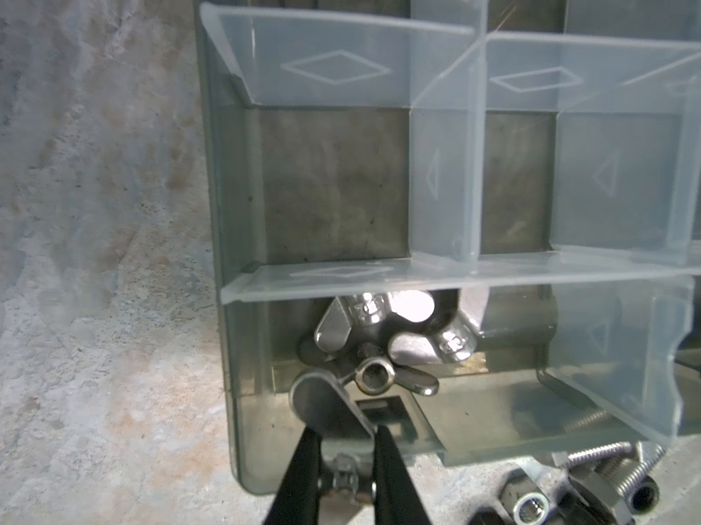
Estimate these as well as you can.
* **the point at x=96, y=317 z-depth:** 5.0 inches
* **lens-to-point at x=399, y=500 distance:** 2.5 inches
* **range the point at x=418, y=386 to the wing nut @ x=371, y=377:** 0.9 inches
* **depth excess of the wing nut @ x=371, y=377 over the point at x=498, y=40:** 1.9 inches
